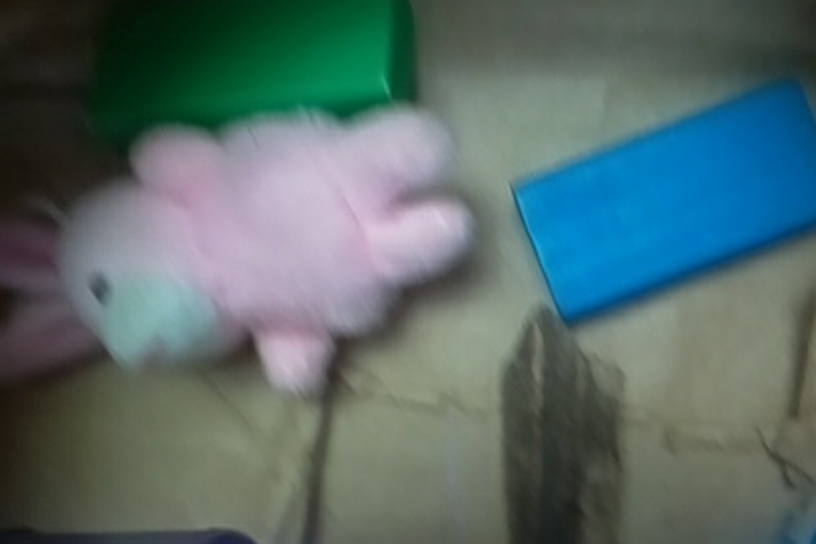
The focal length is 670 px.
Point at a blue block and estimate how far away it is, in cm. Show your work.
Pixel: (687, 197)
Opposite edges: (654, 133), (706, 267)
Span in the image = √((706 − 654)² + (267 − 133)²) = 144 px
Actual span ≈ 2.8 cm
Distance from the camera = focal length × actual span ÷ span in the image = 670 × 2.8 ÷ 144 = 13.0 cm
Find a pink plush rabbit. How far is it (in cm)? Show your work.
Pixel: (277, 232)
Opposite edges: (200, 131), (215, 356)
Span in the image = √((215 − 200)² + (356 − 131)²) = 225 px
Actual span ≈ 4.1 cm
Distance from the camera = focal length × actual span ÷ span in the image = 670 × 4.1 ÷ 225 = 12.2 cm
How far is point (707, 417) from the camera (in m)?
0.15
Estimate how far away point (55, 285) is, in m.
0.13
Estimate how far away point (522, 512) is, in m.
0.14
